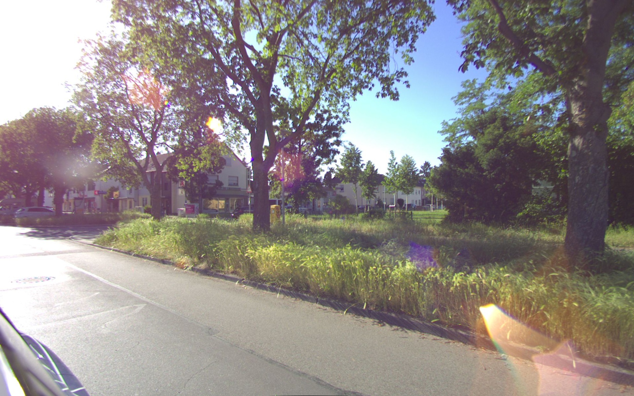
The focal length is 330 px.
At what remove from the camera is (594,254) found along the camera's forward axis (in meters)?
5.09

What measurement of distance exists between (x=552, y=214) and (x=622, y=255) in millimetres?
9343

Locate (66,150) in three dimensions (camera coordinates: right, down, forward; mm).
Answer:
(-20426, -3770, 27416)

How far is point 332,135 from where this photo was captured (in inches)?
837

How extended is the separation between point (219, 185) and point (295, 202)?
21425mm

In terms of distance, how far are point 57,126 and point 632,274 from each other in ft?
115

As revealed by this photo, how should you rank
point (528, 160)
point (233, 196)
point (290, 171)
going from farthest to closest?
point (233, 196)
point (290, 171)
point (528, 160)

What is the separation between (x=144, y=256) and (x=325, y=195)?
14634mm

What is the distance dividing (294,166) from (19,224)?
24.0 m

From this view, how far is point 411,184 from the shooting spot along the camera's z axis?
3944 centimetres

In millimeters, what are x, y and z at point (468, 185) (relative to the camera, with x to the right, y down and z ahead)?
(7476, -527, 15744)

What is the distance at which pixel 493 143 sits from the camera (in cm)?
1417

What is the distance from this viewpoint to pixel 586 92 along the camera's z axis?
5.25m

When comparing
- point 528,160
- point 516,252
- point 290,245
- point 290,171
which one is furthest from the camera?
point 290,171

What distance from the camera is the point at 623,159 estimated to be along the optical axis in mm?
12042

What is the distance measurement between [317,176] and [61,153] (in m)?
22.7

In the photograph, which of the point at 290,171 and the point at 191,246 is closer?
the point at 191,246

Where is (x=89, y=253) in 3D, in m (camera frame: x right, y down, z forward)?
(-7.78, 1.94, 11.52)

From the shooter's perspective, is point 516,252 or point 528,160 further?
point 528,160

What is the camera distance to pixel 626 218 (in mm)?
11624

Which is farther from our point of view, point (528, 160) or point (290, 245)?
point (528, 160)

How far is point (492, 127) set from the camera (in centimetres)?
1604

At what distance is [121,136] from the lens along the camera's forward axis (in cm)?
1555
